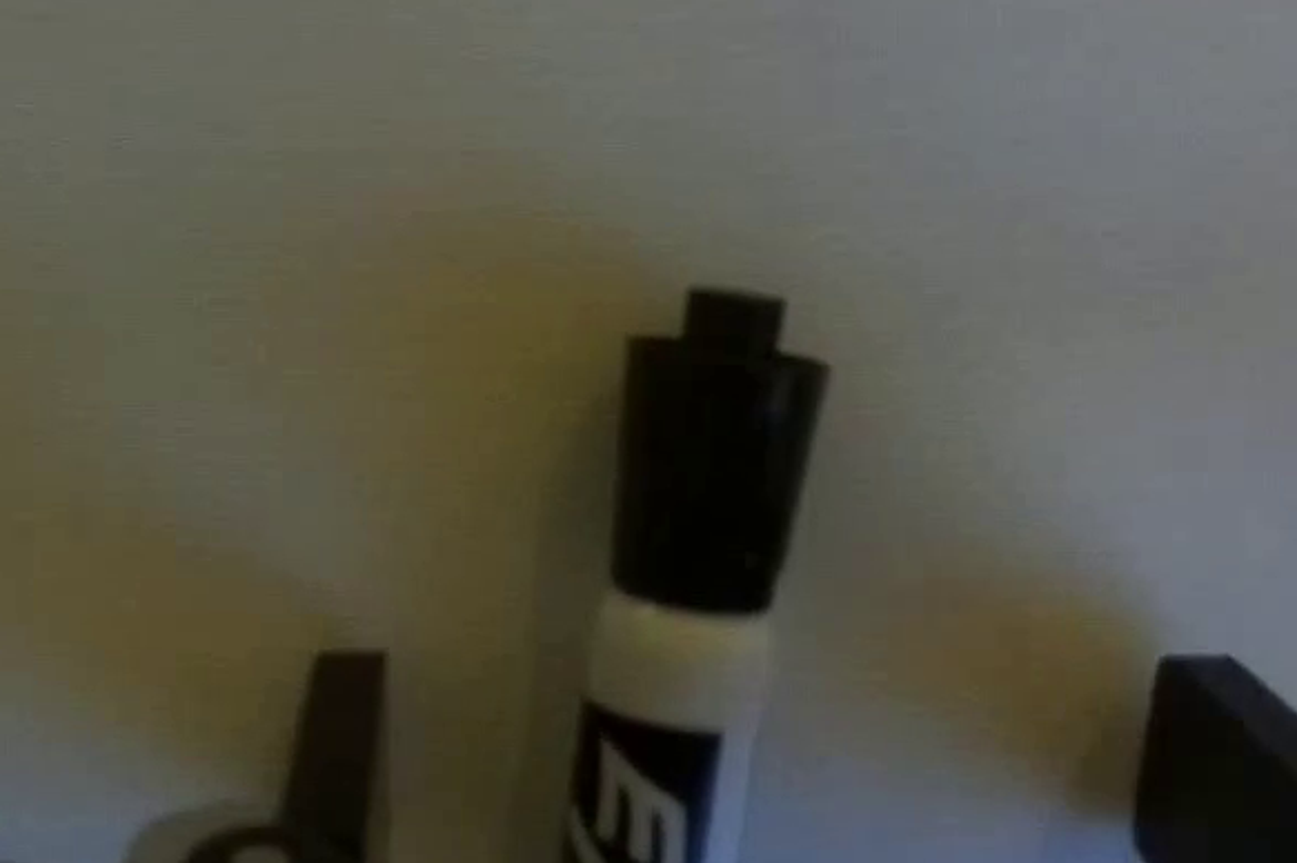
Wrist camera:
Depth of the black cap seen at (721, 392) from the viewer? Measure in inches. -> The camera is 5.6 inches from the black cap seen at (721, 392).
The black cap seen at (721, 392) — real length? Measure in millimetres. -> 29 millimetres, roughly.
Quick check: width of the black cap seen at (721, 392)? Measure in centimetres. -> 1.6 centimetres wide.
